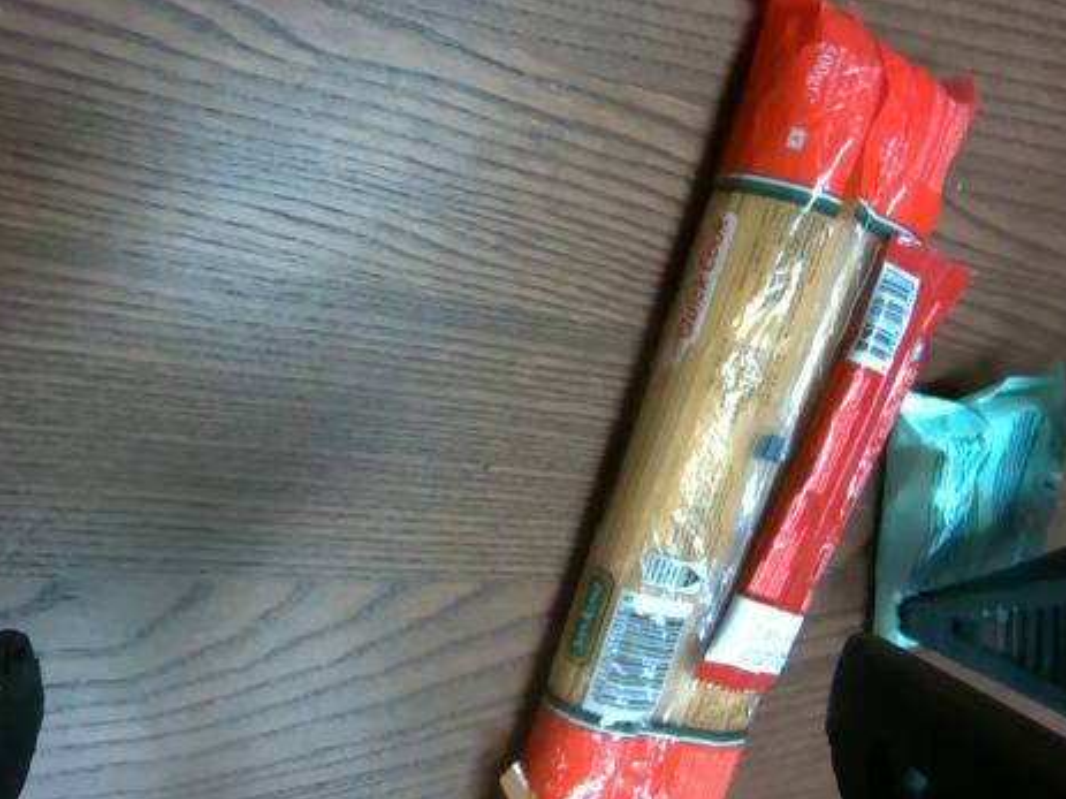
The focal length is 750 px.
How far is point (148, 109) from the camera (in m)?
0.184
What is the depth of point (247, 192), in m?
0.197
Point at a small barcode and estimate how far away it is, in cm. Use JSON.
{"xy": [894, 295], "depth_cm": 23.5}
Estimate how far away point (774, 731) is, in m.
0.328
